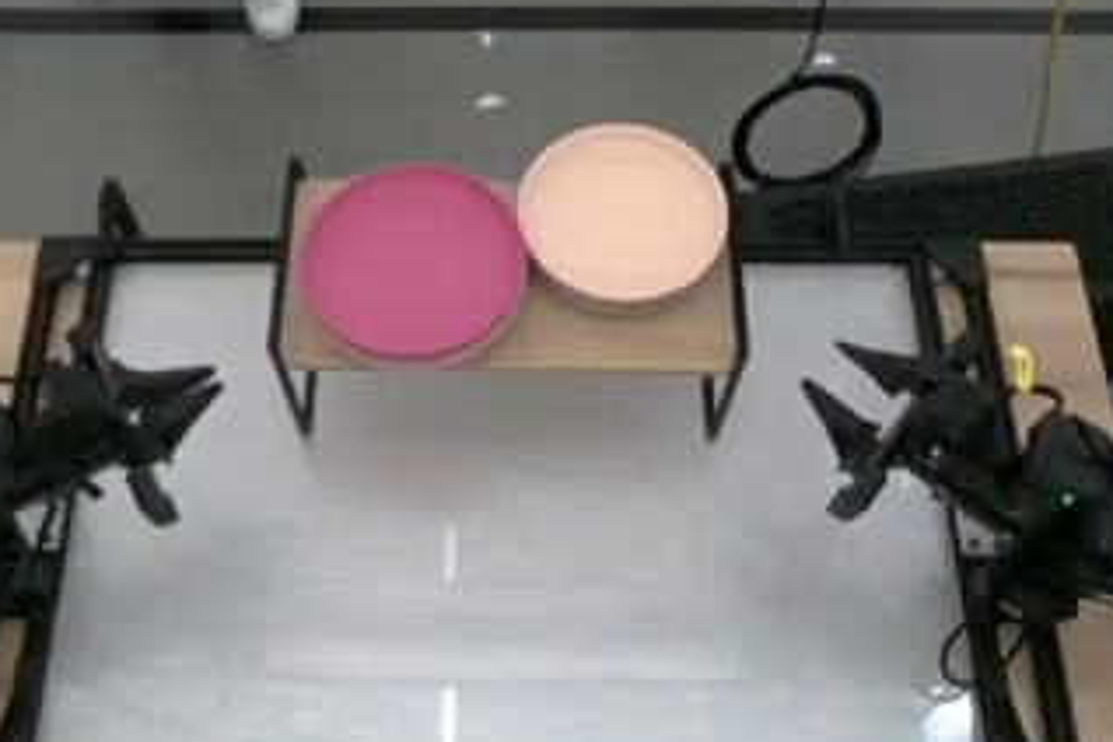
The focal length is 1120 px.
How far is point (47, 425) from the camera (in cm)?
88.3
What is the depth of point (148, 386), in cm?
91.3
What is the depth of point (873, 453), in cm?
87.6
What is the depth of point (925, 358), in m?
0.881
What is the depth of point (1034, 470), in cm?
79.2
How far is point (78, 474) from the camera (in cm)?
89.2
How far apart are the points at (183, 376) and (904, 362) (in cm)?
58.5
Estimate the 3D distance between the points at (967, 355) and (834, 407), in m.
0.111
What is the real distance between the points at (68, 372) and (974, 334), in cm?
70.6
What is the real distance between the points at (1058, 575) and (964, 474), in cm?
13.1
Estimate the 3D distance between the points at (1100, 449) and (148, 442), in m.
0.707
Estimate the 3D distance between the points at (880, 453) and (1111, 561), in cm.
18.3
